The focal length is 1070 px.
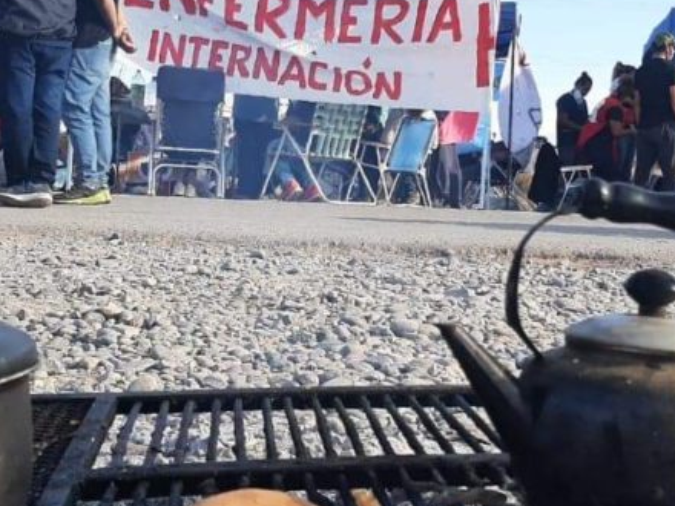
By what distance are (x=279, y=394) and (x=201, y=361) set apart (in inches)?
40.1

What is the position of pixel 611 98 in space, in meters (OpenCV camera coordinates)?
(2.54, -1.43, 9.82)

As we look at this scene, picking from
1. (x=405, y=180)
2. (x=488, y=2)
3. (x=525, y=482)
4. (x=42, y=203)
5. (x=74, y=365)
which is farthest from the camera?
(x=405, y=180)

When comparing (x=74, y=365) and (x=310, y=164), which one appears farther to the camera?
(x=310, y=164)

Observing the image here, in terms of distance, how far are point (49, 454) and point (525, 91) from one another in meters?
11.6

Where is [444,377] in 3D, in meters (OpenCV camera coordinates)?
(0.26, 0.30, 2.60)

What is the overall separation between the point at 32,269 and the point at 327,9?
17.9ft

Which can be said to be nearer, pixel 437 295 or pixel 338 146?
pixel 437 295

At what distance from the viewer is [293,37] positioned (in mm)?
8964

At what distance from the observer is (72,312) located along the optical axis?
3273 mm

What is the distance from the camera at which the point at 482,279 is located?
4.04 metres

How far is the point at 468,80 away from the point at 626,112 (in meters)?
1.73

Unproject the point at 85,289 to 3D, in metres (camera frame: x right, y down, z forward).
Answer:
(-0.84, 0.12, 3.59)

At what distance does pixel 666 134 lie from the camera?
8613 mm

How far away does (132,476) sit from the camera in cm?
133

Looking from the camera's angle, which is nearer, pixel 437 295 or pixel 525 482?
pixel 525 482

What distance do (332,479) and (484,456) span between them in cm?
21

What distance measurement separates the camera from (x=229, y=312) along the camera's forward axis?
3361mm

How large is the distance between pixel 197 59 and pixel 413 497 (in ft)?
26.3

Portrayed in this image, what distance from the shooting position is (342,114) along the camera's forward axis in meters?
9.69

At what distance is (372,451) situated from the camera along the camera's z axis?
2.05 m

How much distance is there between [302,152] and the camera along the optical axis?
9768 millimetres

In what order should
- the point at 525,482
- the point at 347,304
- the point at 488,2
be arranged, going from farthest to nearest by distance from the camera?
the point at 488,2 > the point at 347,304 > the point at 525,482
